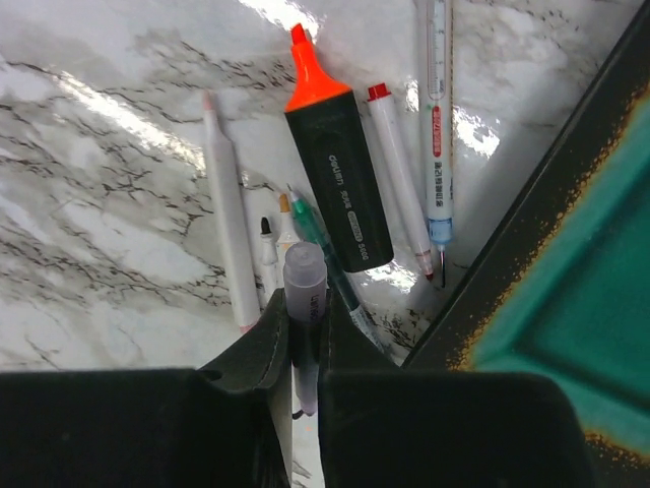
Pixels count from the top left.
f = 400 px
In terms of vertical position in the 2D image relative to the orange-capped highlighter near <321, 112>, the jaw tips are further down.
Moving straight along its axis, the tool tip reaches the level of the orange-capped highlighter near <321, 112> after 51 millimeters.
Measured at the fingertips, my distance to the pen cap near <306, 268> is 47 millimeters.
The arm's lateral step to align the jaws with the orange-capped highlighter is 4 millimeters to the right.
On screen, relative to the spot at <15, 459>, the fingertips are higher.
